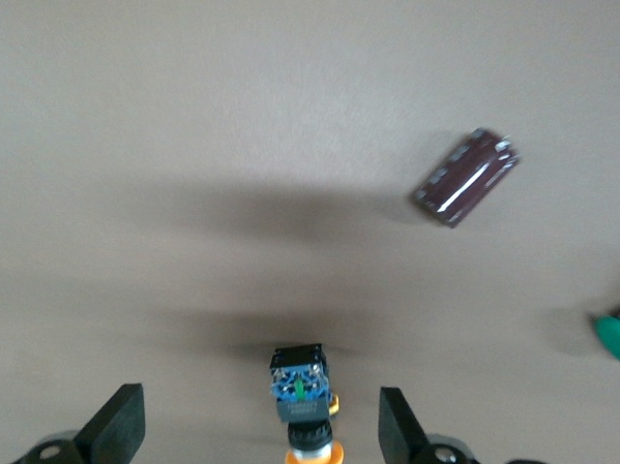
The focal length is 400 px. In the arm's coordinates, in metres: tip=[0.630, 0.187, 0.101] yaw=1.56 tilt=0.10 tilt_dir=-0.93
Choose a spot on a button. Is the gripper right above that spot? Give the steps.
Button: pixel (303, 414)
Going straight down, the gripper lands at: (285, 312)
Offset right in the picture ≈ 0.013 m
Offset up in the picture ≈ -0.057 m
Picture right, in the arm's axes = (cos(yaw), sin(yaw)) = (cos(1.56), sin(1.56)) = (0.011, 1.000)
Picture up, in the arm's axes = (-sin(yaw), cos(yaw)) = (-1.000, 0.011)
Move = offset right · picture right + offset up · picture up = 0.013 · (0.011, 1.000) + (-0.057) · (-1.000, 0.011) = (0.057, 0.012) m
Goal = tip + move = (0.630, 0.187) + (0.057, 0.012) = (0.687, 0.199) m
Length of the move = √(0.057² + 0.012²) = 0.058 m
Lined up (within 0.02 m)? 0.058 ≥ 0.02, so no
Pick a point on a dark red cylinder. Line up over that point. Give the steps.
Dark red cylinder: pixel (464, 176)
Going straight down, the gripper lands at: (285, 312)
Offset right in the picture ≈ 0.100 m
Offset up in the picture ≈ 0.088 m
Picture right, in the arm's axes = (cos(yaw), sin(yaw)) = (cos(1.56), sin(1.56)) = (0.011, 1.000)
Picture up, in the arm's axes = (-sin(yaw), cos(yaw)) = (-1.000, 0.011)
Move = offset right · picture right + offset up · picture up = 0.100 · (0.011, 1.000) + 0.088 · (-1.000, 0.011) = (-0.087, 0.101) m
Goal = tip + move = (0.630, 0.187) + (-0.087, 0.101) = (0.543, 0.288) m
Length of the move = √((-0.087)² + 0.101²) = 0.133 m
Lined up before the move (within 0.02 m)? 0.133 ≥ 0.02, so no
